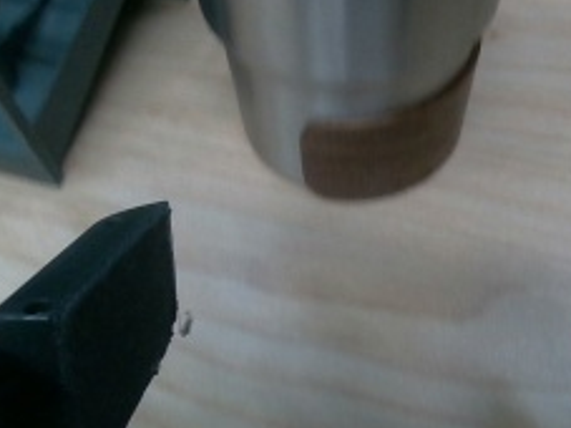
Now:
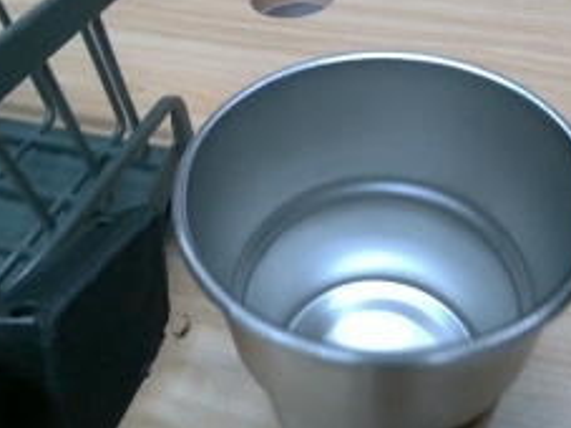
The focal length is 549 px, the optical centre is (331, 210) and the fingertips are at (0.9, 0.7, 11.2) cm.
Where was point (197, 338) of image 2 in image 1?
[174, 87]
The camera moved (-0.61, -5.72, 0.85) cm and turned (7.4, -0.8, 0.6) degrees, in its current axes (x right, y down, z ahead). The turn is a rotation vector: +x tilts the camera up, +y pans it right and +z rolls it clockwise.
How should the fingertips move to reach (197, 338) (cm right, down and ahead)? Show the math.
Match in image 1: (174, 87)
Lens distortion: small
Corrected for the turn = (174, 87) rotated by (-7.4, 0.8, -0.6) degrees = (184, 162)
Parallax in y = 162 − 338 = -176 px
Pixels from centre = 162 − 210 = -48 px
Depth = (focal length × move down − pixels from centre × move ahead) ÷ parallax = (549 × (-5.72) − (-48) × 0.85) ÷ (-176) = (-3140.28 − (-40.8)) ÷ (-176) = -3099.48 ÷ (-176) = 17.6 cm
Right of the camera = (x − centre x) × depth ÷ focal length = (197 − 331) × 17.6 ÷ 549 = -4.3 cm
Down from the camera = (y − centre y) × depth ÷ focal length = (338 − 210) × 17.6 ÷ 549 = 4.1 cm
Offset = (right, down, depth) − fingertips = (-4.3, 4.1, 17.6) − (0.9, 0.7, 11.2) = (-5.2, 3.4, 6.4) cm
If I closed now, would that point be between the fingertips? no
